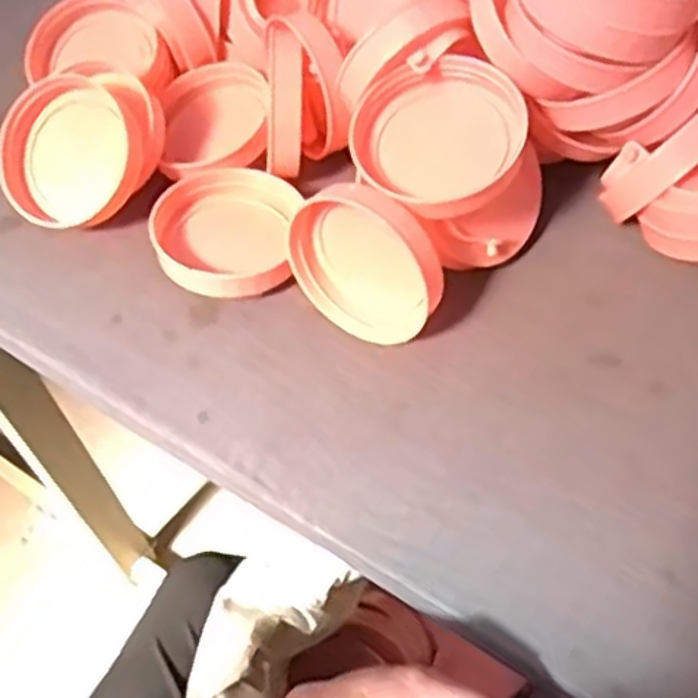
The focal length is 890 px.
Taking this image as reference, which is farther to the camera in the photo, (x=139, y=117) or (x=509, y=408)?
(x=139, y=117)

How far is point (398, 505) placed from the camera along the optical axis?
0.478 m

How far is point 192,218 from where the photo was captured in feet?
1.914

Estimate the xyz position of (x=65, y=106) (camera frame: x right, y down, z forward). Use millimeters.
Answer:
(-191, -164, 601)

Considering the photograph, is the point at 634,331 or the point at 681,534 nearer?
the point at 681,534

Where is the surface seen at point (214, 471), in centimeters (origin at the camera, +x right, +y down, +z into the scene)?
(-7.6, 7.0, 50.6)

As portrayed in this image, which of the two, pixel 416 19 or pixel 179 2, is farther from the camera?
pixel 179 2

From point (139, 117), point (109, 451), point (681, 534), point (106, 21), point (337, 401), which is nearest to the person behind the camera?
point (681, 534)

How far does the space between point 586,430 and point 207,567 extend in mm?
342

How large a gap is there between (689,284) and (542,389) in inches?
4.83

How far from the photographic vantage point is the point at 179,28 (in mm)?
643

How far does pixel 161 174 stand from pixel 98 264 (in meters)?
0.074

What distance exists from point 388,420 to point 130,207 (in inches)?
9.22

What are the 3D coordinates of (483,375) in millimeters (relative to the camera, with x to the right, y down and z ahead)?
(79, 15, 517)

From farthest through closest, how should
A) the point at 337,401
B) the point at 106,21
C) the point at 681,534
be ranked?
the point at 106,21, the point at 337,401, the point at 681,534

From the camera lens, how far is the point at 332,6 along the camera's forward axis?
603 mm

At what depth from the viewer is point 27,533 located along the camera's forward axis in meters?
1.279

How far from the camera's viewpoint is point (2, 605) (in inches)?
49.18

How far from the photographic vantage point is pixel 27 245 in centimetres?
61.5

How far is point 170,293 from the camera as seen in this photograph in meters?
0.569

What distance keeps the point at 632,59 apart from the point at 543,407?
20.0 cm

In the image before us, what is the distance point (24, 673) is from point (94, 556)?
176 millimetres

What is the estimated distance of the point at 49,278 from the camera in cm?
59.8
